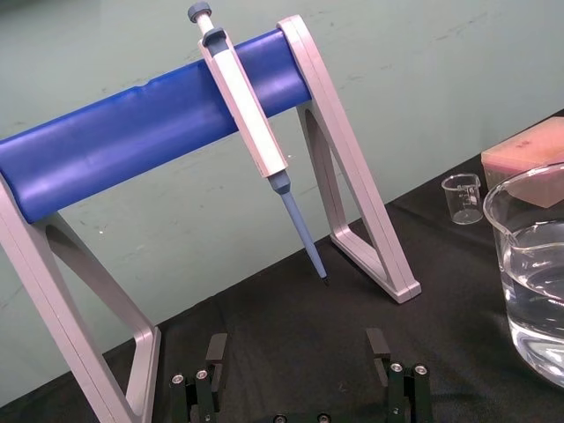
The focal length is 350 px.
Prompt: At what distance from the camera does pixel (196, 201) appear?
A. 67.8 centimetres B. 135.8 centimetres C. 33.8 centimetres
Response: A.

Prompt: How far is pixel (145, 299) from where the picture was taken?
A. 249.2 centimetres B. 71.0 centimetres C. 37.9 centimetres D. 133.0 centimetres
Response: B.

Prompt: What is the distance between the camera and pixel (126, 368)?
A. 71.1 centimetres B. 37.4 centimetres C. 19.7 centimetres
Response: B.

Prompt: How far is pixel (219, 304) from where the picture was taken?
A. 41.9 centimetres B. 8.7 centimetres C. 4.0 centimetres D. 19.1 centimetres
Response: A.

Prompt: Which of these two is further from the camera: pixel (494, 310), pixel (133, 354)?
A. pixel (133, 354) B. pixel (494, 310)
Response: A.

Prompt: Give me the range from the camera to pixel (180, 51).
A. 177.6 centimetres B. 58.0 centimetres C. 101.5 centimetres
Response: B.

